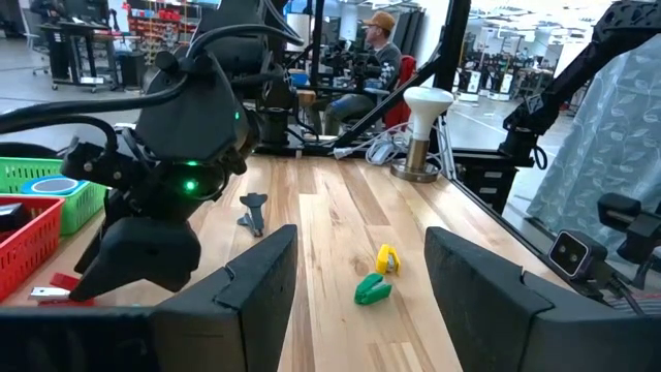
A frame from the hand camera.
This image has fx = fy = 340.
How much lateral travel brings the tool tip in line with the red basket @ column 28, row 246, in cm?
Left 30.2 cm
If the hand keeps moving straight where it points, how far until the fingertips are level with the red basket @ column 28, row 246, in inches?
7.1 in
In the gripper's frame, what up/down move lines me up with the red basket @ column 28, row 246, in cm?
Down 10.3 cm
